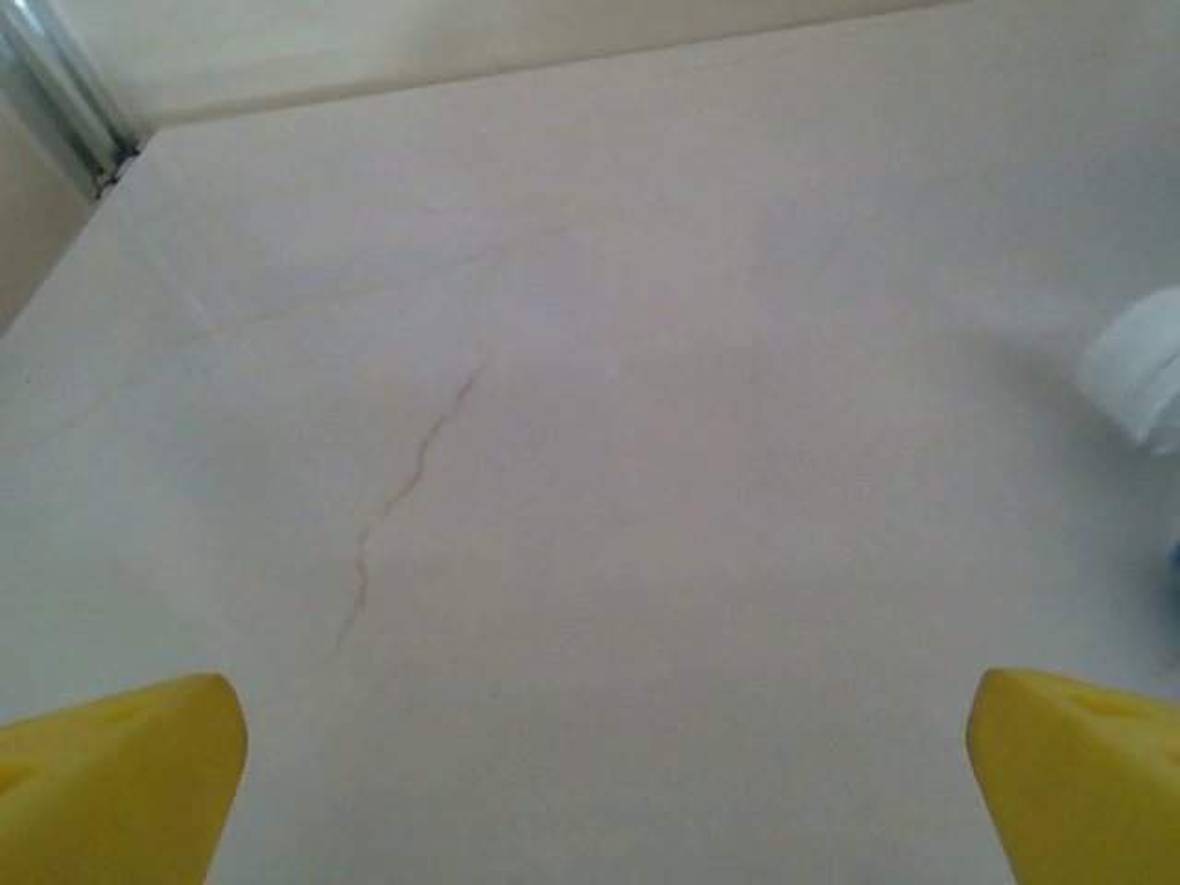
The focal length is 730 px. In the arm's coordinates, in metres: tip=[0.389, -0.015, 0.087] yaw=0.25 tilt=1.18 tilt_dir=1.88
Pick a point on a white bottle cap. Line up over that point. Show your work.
White bottle cap: at (1140, 365)
Spot straight below the gripper: (648, 839)
Offset right in the picture ~ 0.111 m
Offset up in the picture ~ 0.076 m
Picture right, in the arm's axes = (cos(yaw), sin(yaw)) = (cos(0.25), sin(0.25)) = (0.969, 0.247)
Picture up, in the arm's axes = (-sin(yaw), cos(yaw)) = (-0.247, 0.969)
Move = offset right * picture right + offset up * picture up = 0.111 * (0.969, 0.247) + 0.076 * (-0.247, 0.969) = (0.089, 0.101) m
Goal = tip + move = (0.389, -0.015) + (0.089, 0.101) = (0.478, 0.086) m
Distance to move = sqrt(0.089**2 + 0.101**2) = 0.135 m
Lined up to begin with (within 0.02 m)? 0.135 >= 0.02, so no
